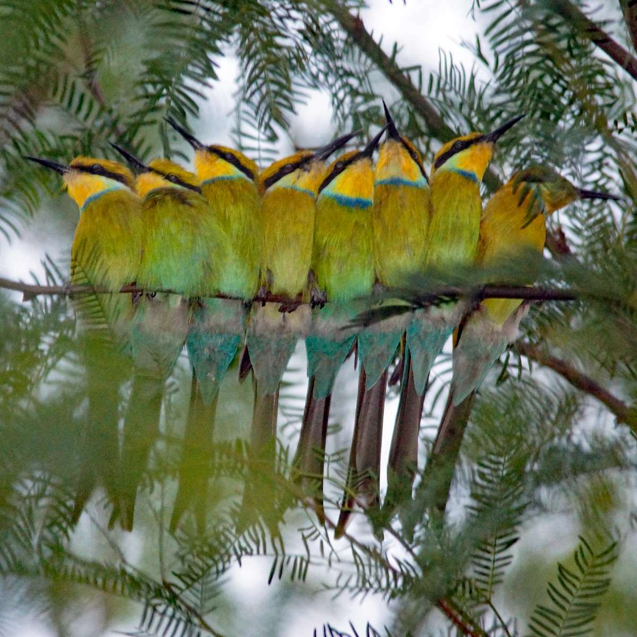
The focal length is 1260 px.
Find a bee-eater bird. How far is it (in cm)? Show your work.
Position in the image: (392, 270)
Endpoints: (344, 522), (385, 105)
Size in the image = √((385 - 344)² + (522 - 105)²) = 419 px
Physical size ≈ 21.0 cm
Depth = focal length × physical size / size in the image = 1260 × 21.0 / 419 = 63.2 cm
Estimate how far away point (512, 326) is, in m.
0.603
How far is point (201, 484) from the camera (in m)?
0.353
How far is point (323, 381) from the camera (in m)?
0.622
